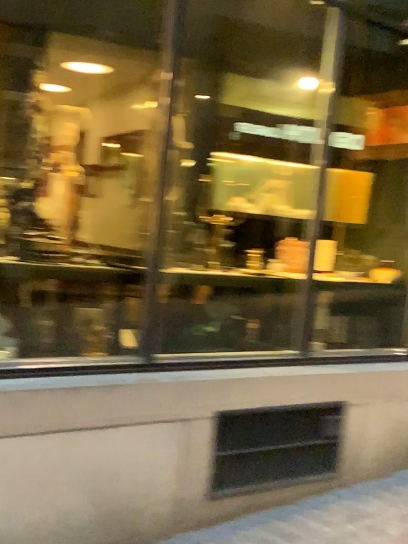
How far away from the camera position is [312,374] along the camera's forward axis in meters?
2.91

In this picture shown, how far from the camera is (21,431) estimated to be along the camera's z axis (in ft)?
7.28

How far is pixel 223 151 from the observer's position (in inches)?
124

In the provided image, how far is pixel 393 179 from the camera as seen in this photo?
3.95 m

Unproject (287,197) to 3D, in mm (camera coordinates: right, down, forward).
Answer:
(368, -329, 3349)

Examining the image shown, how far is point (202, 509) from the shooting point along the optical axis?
2659 mm

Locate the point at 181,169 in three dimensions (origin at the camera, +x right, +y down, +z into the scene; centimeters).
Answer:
(-9, -41, 298)

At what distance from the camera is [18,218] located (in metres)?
2.67

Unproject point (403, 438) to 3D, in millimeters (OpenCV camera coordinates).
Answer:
(862, 718, 3272)

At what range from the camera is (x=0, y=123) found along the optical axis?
9.11 feet

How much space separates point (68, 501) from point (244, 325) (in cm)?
112

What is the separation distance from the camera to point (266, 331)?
3.18 meters

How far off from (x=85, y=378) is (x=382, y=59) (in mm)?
2559

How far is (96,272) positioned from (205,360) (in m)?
0.55

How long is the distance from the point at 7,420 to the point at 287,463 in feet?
3.86

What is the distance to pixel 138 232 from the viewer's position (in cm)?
254
